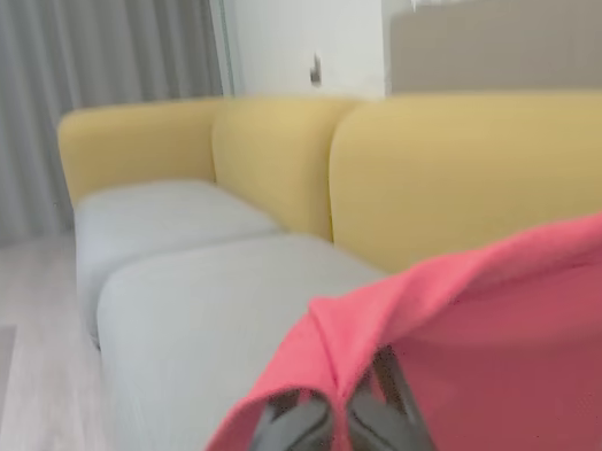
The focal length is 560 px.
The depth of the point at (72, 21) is 3.23 m.
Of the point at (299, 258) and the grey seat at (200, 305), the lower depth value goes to the grey seat at (200, 305).
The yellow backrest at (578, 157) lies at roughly 0.75 m from the camera.
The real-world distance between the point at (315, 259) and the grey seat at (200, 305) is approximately 0.32 m.
